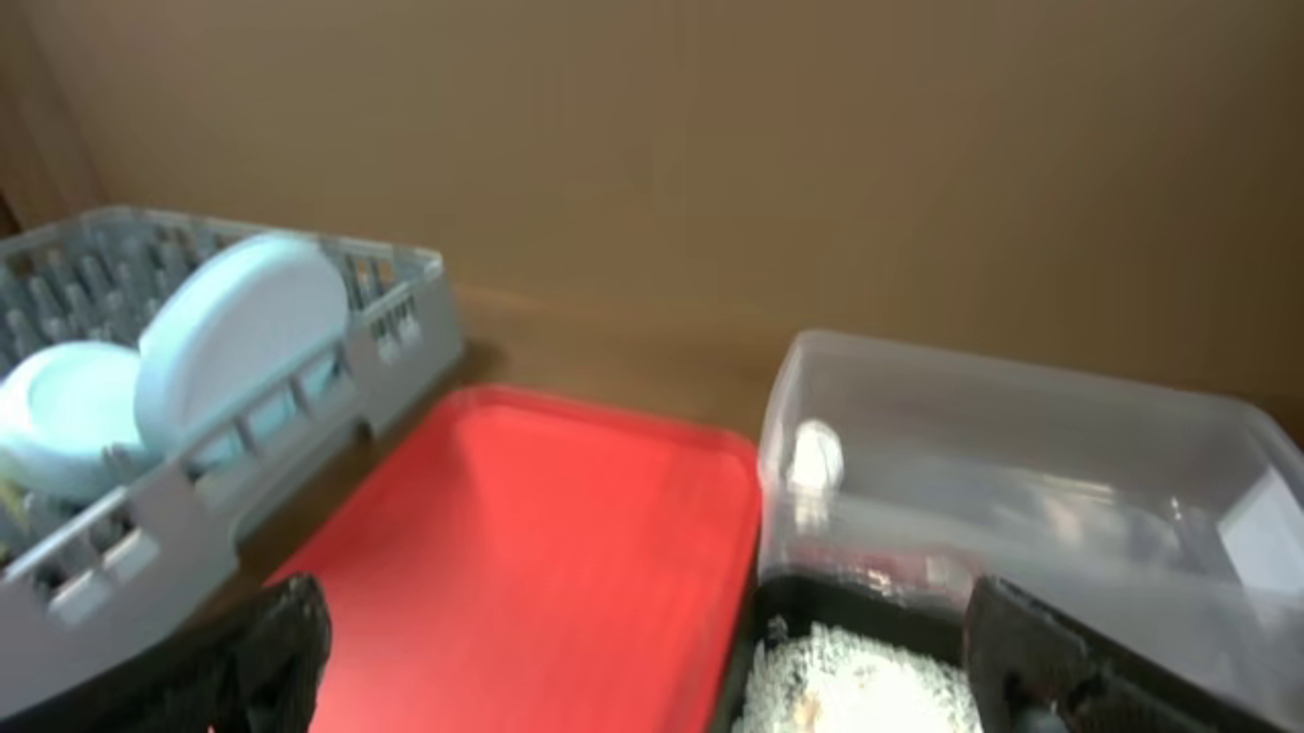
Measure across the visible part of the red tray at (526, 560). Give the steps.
True size ≈ 31.9 cm
Opposite edges: (292, 559), (750, 559)
Size in pixels = 750 - 292 = 458 px
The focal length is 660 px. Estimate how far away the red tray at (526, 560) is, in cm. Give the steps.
Depth = focal length · true size / size in pixels = 660 · 31.9 / 458 = 46.0 cm
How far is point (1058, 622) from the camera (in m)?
0.076
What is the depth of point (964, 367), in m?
0.485
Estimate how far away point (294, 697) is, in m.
0.086
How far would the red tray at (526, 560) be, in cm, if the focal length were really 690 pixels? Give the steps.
Depth = focal length · true size / size in pixels = 690 · 31.9 / 458 = 48.1 cm
